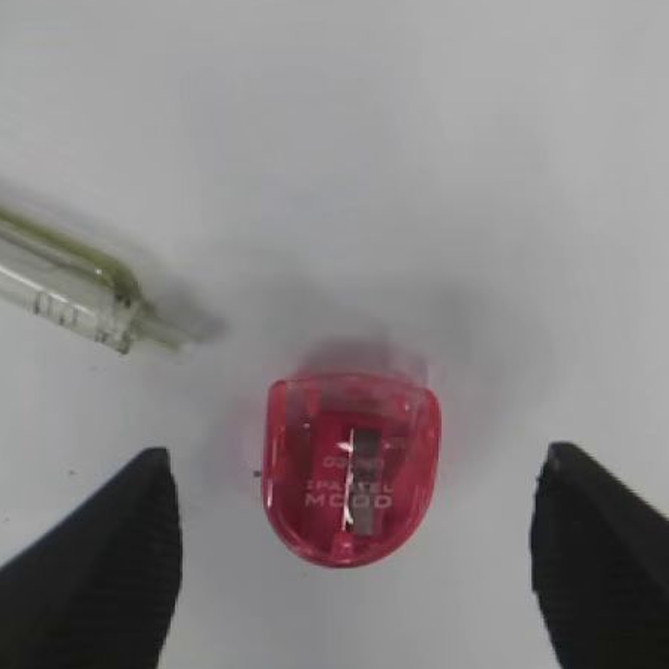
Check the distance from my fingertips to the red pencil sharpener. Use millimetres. 31 millimeters
